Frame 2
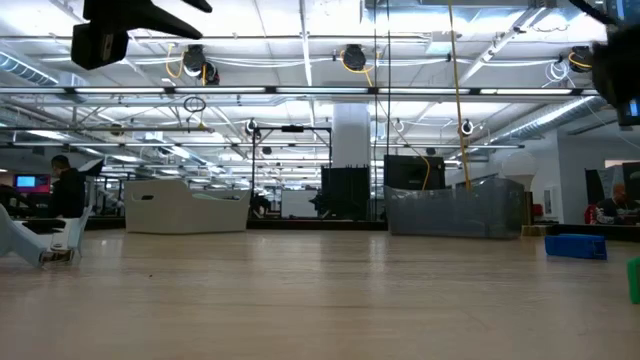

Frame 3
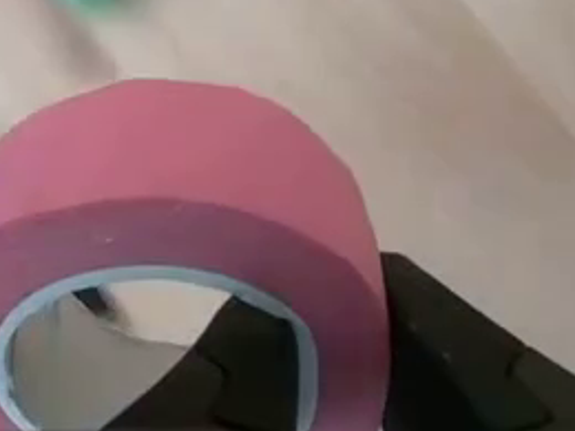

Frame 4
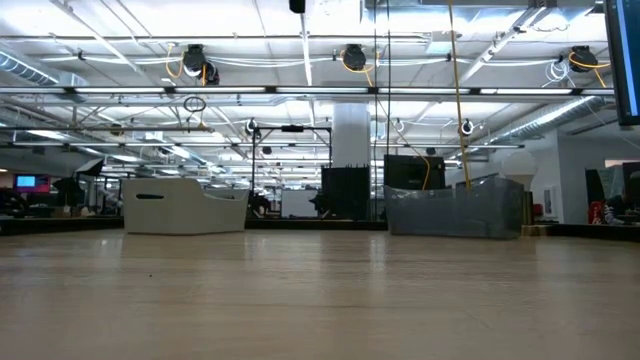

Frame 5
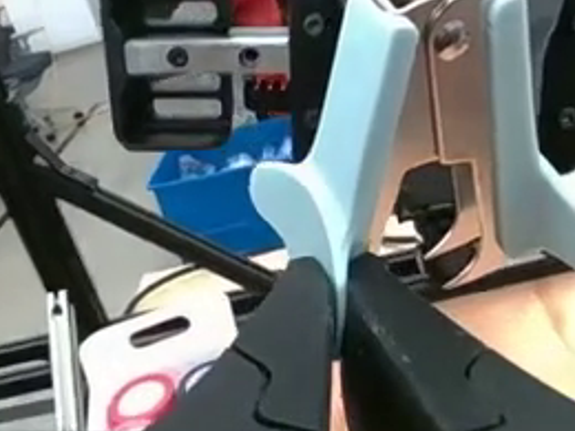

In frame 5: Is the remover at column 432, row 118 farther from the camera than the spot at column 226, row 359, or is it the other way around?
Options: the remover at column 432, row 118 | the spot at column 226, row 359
the remover at column 432, row 118
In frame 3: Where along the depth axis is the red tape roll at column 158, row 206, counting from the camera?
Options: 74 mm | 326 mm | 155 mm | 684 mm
74 mm
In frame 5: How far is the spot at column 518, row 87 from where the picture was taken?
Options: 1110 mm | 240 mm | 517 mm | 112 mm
112 mm
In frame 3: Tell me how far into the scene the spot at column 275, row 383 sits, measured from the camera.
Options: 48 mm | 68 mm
68 mm
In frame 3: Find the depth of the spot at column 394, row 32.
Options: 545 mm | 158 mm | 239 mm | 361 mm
158 mm
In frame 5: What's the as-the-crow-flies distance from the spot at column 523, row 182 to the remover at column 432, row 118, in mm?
21 mm.
